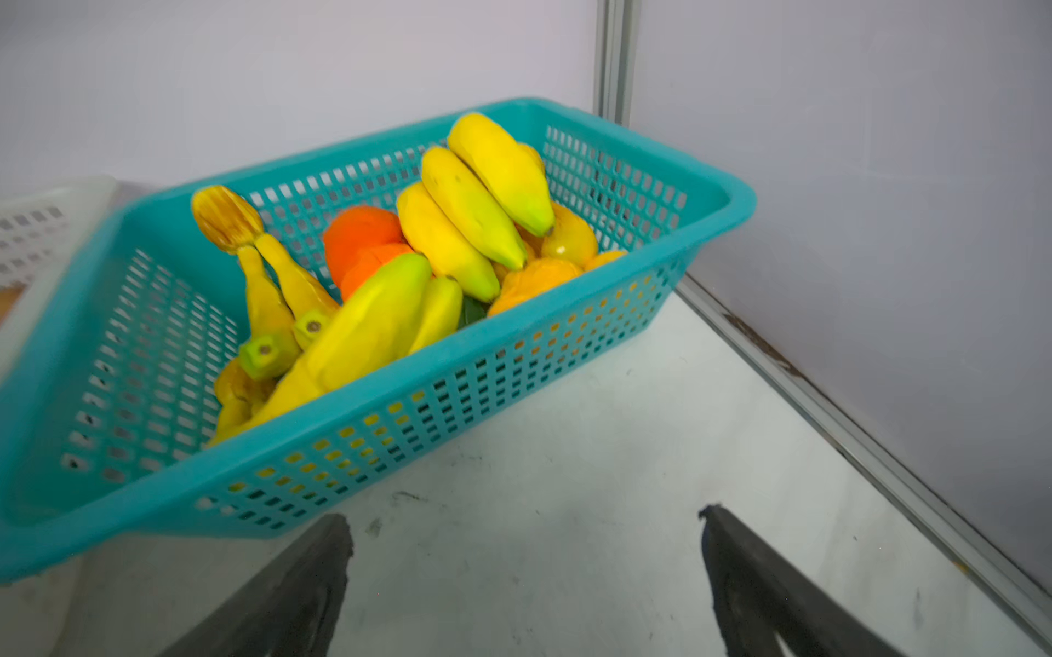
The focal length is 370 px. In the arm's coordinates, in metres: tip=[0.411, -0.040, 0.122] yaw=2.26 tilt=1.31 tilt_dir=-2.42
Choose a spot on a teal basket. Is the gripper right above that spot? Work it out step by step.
Teal basket: pixel (735, 199)
Where the gripper would land: (538, 627)
Gap right in the picture ≈ 0.121 m
Gap up in the picture ≈ 0.152 m
Picture right, in the arm's axes = (cos(yaw), sin(yaw)) = (cos(2.26), sin(2.26)) = (-0.636, 0.772)
Picture up, in the arm's axes = (-sin(yaw), cos(yaw)) = (-0.772, -0.636)
Move = gap right × picture right + gap up × picture up = 0.121 × (-0.636, 0.772) + 0.152 × (-0.772, -0.636) = (-0.194, -0.003) m
Target = tip + move = (0.411, -0.040) + (-0.194, -0.003) = (0.217, -0.043) m
Distance to move = √((-0.194)² + (-0.003)²) = 0.194 m
Lined up (within 0.02 m)? 0.194 ≥ 0.02, so no
